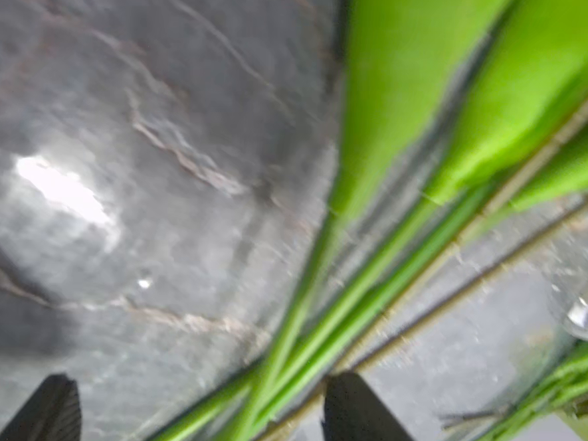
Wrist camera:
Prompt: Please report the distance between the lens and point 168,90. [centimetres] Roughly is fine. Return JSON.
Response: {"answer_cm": 7}

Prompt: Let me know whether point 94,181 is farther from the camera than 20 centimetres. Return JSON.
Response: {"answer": false}

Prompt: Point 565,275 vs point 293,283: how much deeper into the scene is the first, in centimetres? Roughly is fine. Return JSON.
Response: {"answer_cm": 16}

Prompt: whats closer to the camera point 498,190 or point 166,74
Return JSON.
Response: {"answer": "point 166,74"}

